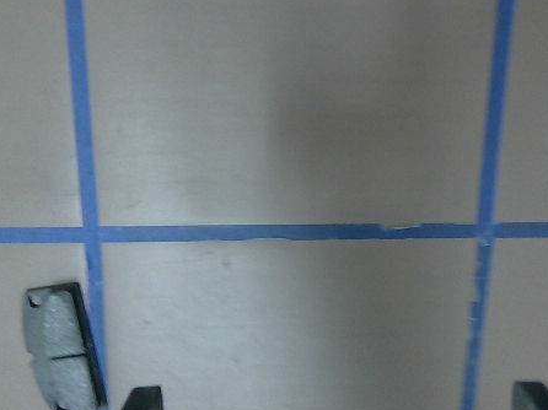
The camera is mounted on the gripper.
Query: Find the distance between the spot at 5,362 and the camera. (Unit: millimeters) Roughly is fine. Spell it out.
Result: Four hundred nine millimetres.
Query: What is the depth value of the spot at 538,103? (Unit: millimeters) Roughly is fine. Spell it out.
Result: Three hundred sixty-seven millimetres.
Query: Find the depth of the spot at 290,71. (Unit: millimeters) Roughly is fine. Spell it out.
Result: Three hundred sixty-three millimetres.
Query: At what distance from the camera does the spot at 243,101 appear? (Unit: millimeters) Roughly is fine. Spell it out.
Result: Three hundred sixty-seven millimetres.
Query: Report the depth value at the spot at 118,30. (Unit: millimeters) Roughly is fine. Spell it out.
Result: Three hundred fifty-eight millimetres.
